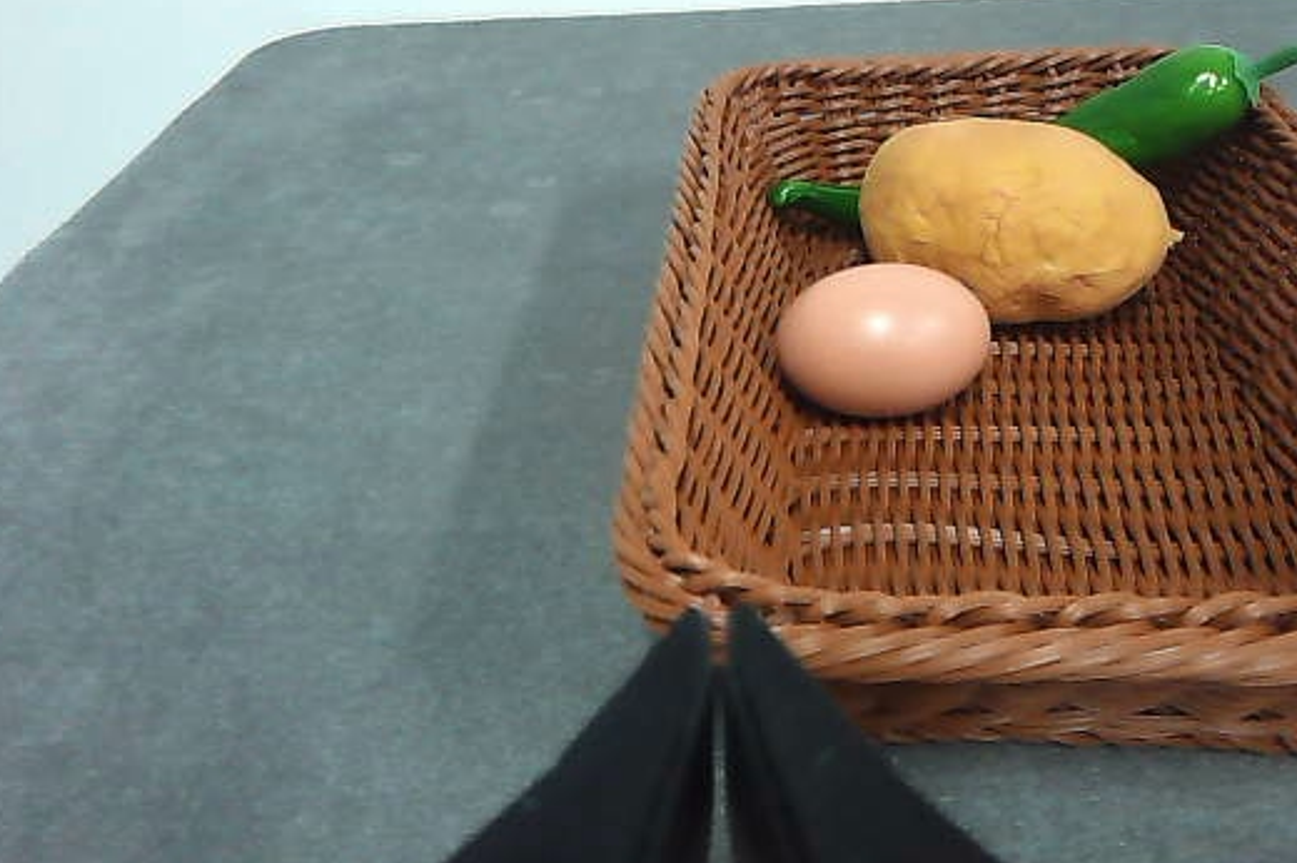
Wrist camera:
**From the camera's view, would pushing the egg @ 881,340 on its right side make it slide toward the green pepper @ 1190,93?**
no

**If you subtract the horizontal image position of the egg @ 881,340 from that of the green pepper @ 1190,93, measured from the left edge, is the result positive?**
yes

